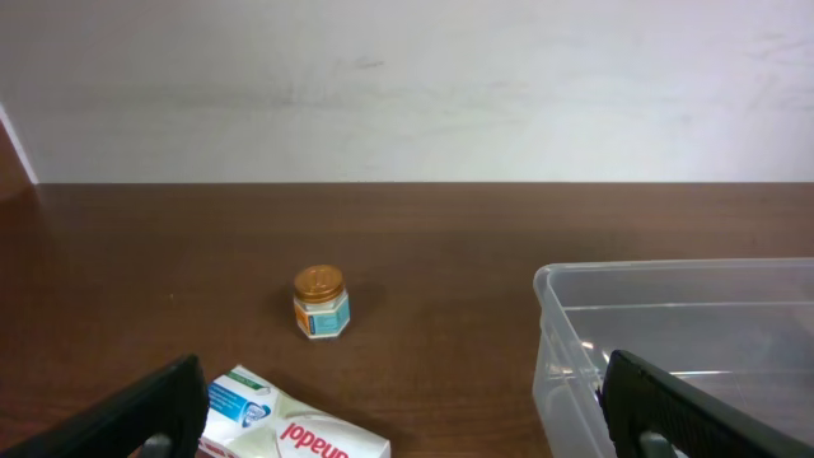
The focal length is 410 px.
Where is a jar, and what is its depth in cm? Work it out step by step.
Pixel: (321, 294)
Endpoints: (321, 265), (321, 337)
Apparent size = 337 − 265 = 72 px
Actual size ≈ 5.9 cm
Depth = focal length × actual size ÷ apparent size = 410 × 5.9 ÷ 72 = 33.6 cm
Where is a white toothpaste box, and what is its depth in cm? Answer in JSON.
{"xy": [263, 425], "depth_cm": 23.9}
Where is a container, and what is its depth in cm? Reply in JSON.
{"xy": [714, 317], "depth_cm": 28.9}
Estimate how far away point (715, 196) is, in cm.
59.4
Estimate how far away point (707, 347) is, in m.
0.302
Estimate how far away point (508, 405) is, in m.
0.290
